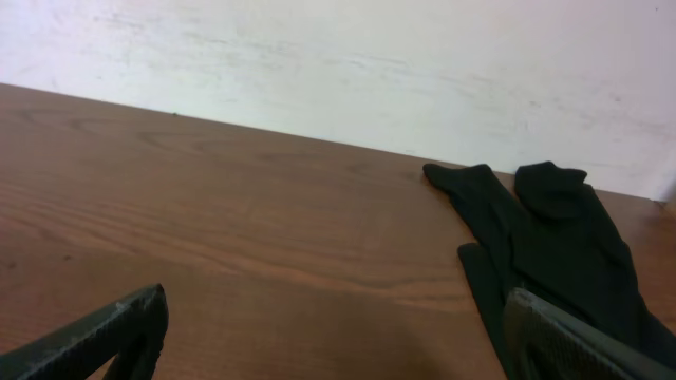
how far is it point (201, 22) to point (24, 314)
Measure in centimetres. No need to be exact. 45cm
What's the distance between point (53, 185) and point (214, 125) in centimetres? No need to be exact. 26cm
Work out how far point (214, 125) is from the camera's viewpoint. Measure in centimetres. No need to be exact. 60cm
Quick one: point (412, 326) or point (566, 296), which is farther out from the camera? Point (566, 296)
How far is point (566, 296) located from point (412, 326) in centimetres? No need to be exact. 18cm
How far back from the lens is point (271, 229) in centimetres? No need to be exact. 38cm
